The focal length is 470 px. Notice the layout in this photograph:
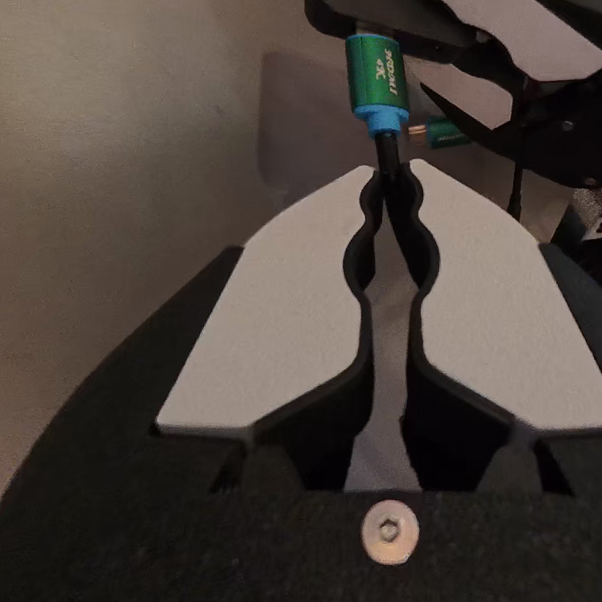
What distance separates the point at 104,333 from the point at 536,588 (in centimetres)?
17.3

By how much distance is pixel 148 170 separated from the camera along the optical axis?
19.7 centimetres

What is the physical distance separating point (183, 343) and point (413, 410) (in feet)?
0.125

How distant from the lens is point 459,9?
0.137 meters

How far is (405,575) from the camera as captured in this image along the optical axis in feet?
0.168

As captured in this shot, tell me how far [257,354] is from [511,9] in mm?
134

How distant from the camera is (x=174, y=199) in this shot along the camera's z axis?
201 mm

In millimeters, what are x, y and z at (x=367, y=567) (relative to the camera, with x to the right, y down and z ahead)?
(7, 25, 53)

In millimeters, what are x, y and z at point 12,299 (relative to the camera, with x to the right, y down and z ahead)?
(-93, -4, 184)

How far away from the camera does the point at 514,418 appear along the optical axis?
0.209 feet

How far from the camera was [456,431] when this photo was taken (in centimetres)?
7.2

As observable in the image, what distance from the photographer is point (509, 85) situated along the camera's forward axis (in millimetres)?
162

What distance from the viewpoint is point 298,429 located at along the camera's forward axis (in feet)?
0.237

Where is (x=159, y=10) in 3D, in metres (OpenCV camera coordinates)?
(-0.060, -0.124, 0.195)

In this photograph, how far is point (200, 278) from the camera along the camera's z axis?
0.093 meters
